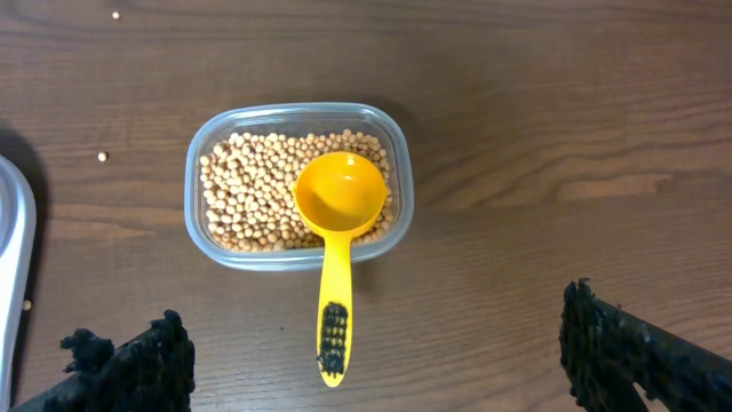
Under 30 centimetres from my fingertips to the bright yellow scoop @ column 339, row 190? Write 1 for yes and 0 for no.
1
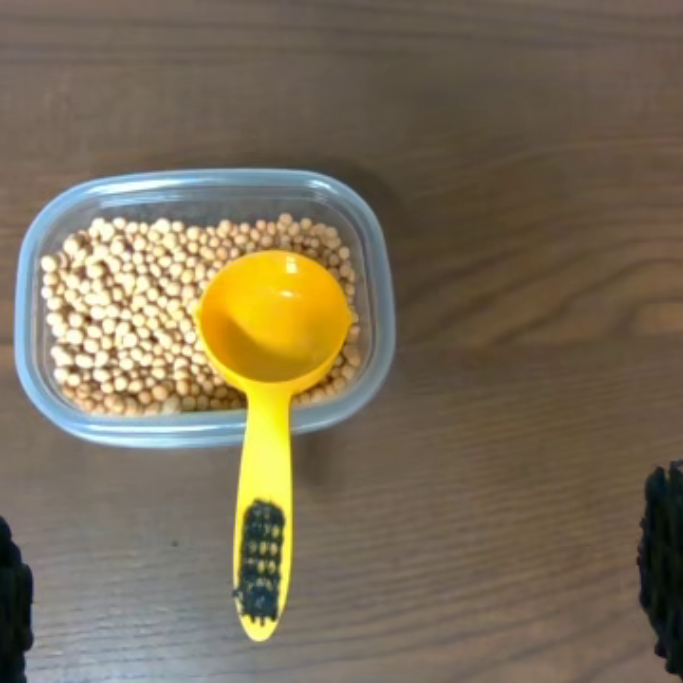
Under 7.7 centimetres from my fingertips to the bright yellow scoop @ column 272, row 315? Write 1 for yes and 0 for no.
0
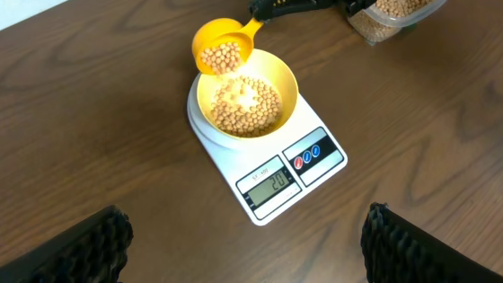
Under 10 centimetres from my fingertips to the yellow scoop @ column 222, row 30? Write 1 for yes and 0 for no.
0
